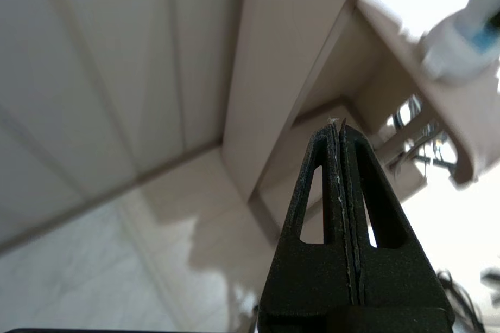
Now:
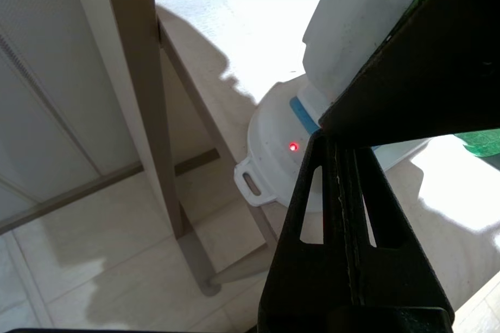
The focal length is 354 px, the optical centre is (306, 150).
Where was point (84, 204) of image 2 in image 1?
[171, 176]
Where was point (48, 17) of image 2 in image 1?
[199, 12]
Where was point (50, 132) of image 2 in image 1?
[170, 105]
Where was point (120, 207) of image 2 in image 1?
[200, 178]
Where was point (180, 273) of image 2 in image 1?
[253, 230]
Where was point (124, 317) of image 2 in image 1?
[212, 265]
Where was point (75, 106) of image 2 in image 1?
[191, 83]
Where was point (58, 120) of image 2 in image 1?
[178, 95]
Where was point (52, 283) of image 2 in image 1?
[154, 239]
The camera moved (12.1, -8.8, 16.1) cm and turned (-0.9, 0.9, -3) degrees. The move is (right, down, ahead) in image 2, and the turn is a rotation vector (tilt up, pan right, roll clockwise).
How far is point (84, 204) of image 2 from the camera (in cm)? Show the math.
Same point in image 1: (171, 176)
Lens distortion: small
With the camera's turn undone = (171, 176) rotated by (0.9, -0.9, 3) degrees = (164, 163)
Shift in x = 164 - 84 = 80 px
Pixels from centre = 164 - 306 = -142 px
Depth = (focal length * move right - pixels from centre * move ahead) / shift = (354 * 12.1 - (-142) * 16.1) / 80 = (4283.4 - (-2286.2)) / 80 = 6569.6 / 80 = 82.1 cm
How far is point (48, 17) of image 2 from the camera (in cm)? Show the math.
Same point in image 1: (199, 12)
Lens distortion: small
With the camera's turn undone = (199, 12) rotated by (0.9, -0.9, 3) degrees = (200, -1)
Shift in x = 200 - 48 = 152 px
Pixels from centre = 200 - 306 = -106 px
Depth = (focal length * move right - pixels from centre * move ahead) / shift = (354 * 12.1 - (-106) * 16.1) / 152 = (4283.4 - (-1706.6)) / 152 = 5990 / 152 = 39.4 cm
